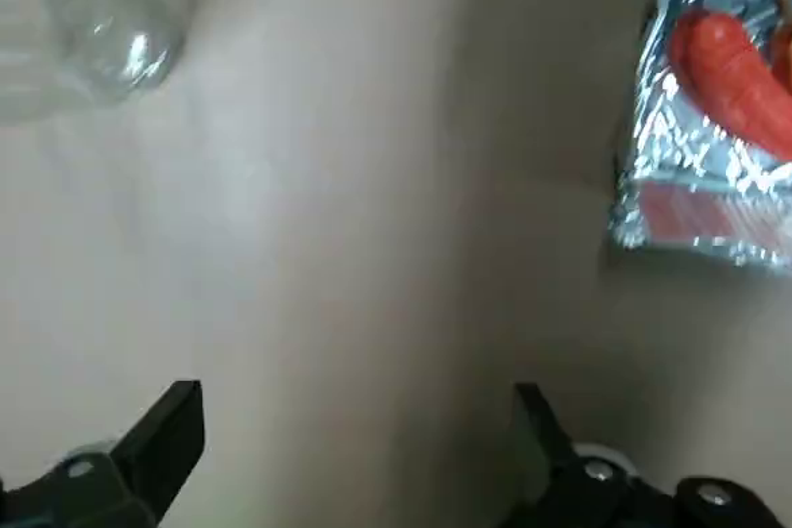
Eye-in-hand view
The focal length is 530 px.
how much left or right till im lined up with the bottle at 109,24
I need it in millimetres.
148 millimetres left.
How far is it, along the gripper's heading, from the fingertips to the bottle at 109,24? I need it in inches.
5.8 inches.
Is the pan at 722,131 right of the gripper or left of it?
Right.
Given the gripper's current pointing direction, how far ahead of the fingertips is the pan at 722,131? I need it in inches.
5.7 inches.
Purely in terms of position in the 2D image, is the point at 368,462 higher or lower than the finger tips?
Lower.
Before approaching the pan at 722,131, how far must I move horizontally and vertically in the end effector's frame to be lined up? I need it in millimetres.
190 millimetres right; 83 millimetres up.
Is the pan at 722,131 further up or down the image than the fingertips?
Up.
